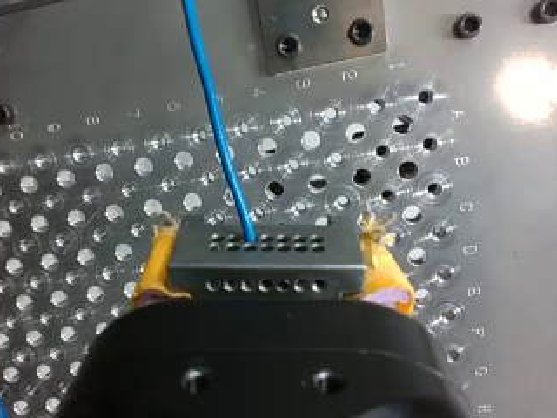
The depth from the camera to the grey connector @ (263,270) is 0.111 m.
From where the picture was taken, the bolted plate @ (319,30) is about 0.222 m away.
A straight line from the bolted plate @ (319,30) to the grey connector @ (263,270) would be 0.144 m long.
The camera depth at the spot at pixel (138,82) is 0.241 m.
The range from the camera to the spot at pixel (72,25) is 0.238 m.
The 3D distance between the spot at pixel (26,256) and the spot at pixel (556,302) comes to 0.256 m.
